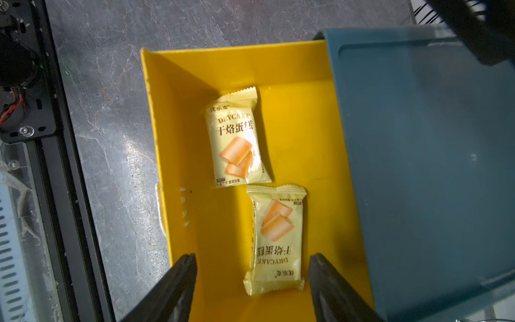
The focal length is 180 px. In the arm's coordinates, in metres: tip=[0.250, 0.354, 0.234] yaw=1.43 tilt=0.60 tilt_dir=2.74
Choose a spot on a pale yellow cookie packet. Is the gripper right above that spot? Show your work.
Pale yellow cookie packet: at (274, 270)
Spot straight below the gripper: (240, 228)
Gap right in the picture ≈ 0.029 m
Gap up in the picture ≈ -0.031 m
Picture right, in the arm's axes = (cos(yaw), sin(yaw)) = (cos(1.43), sin(1.43)) = (0.140, 0.990)
Picture up, in the arm's axes = (-sin(yaw), cos(yaw)) = (-0.990, 0.140)
Move = gap right × picture right + gap up × picture up = 0.029 × (0.140, 0.990) + (-0.031) × (-0.990, 0.140) = (0.035, 0.024) m
Target = tip + move = (0.250, 0.354) + (0.035, 0.024) = (0.285, 0.378) m
Length of the move = √(0.035² + 0.024²) = 0.042 m
Lined up (within 0.02 m)? 0.042 ≥ 0.02, so no
